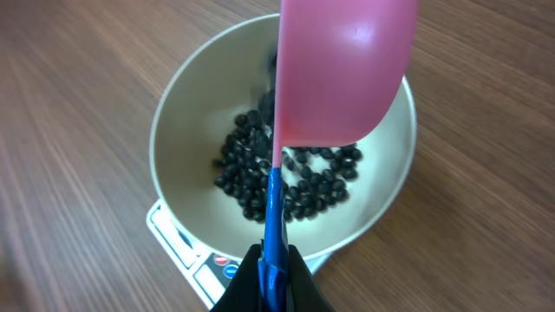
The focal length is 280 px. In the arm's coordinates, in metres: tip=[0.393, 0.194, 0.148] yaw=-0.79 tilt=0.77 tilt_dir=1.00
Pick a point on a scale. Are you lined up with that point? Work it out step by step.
Scale: at (206, 269)
Going straight down, the gripper lands at: (314, 253)
Offset right in the picture ≈ -0.092 m
Offset up in the picture ≈ -0.013 m
Picture right, in the arm's axes = (cos(yaw), sin(yaw)) = (cos(-0.79), sin(-0.79)) = (0.704, -0.710)
Picture up, in the arm's axes = (-sin(yaw), cos(yaw)) = (0.710, 0.704)
Move = offset right · picture right + offset up · picture up = -0.092 · (0.704, -0.710) + (-0.013) · (0.710, 0.704) = (-0.074, 0.056) m
New position = tip + move = (0.393, 0.194) + (-0.074, 0.056) = (0.319, 0.250) m
Length of the move = √((-0.074)² + 0.056²) = 0.093 m
Lined up (within 0.02 m)? 0.093 ≥ 0.02, so no
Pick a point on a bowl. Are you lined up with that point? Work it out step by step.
Bowl: at (220, 79)
Going straight down, the gripper lands at: (314, 253)
Offset right in the picture ≈ -0.063 m
Offset up in the picture ≈ 0.133 m
Picture right, in the arm's axes = (cos(yaw), sin(yaw)) = (cos(-0.79), sin(-0.79)) = (0.704, -0.710)
Picture up, in the arm's axes = (-sin(yaw), cos(yaw)) = (0.710, 0.704)
Move = offset right · picture right + offset up · picture up = -0.063 · (0.704, -0.710) + 0.133 · (0.710, 0.704) = (0.050, 0.138) m
New position = tip + move = (0.393, 0.194) + (0.050, 0.138) = (0.443, 0.332) m
Length of the move = √(0.050² + 0.138²) = 0.147 m
Lined up (within 0.02 m)? 0.147 ≥ 0.02, so no
